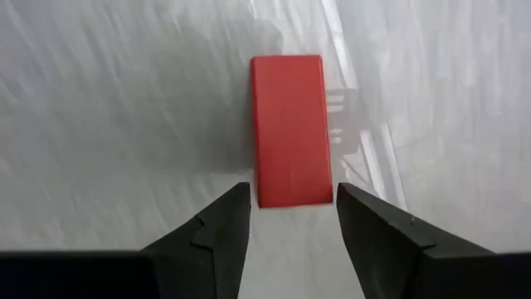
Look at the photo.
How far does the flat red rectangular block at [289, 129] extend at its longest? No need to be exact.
roughly 54 mm
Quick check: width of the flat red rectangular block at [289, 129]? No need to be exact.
roughly 27 mm
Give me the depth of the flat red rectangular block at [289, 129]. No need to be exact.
roughly 97 mm
